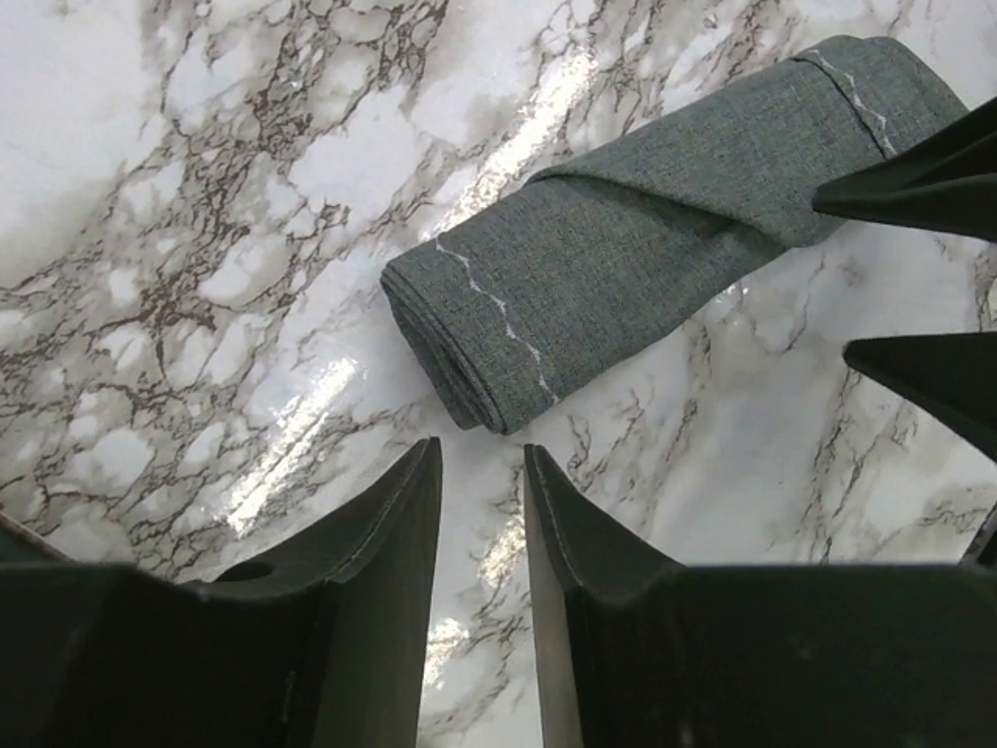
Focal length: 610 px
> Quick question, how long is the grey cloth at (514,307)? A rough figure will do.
about 26 cm
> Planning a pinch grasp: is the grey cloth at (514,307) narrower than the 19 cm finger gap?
yep
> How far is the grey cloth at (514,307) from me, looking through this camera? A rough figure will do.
about 23 cm
